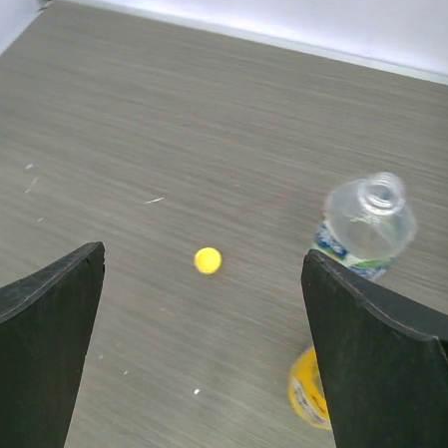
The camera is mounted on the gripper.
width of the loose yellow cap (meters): 0.034
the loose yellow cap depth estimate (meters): 0.463
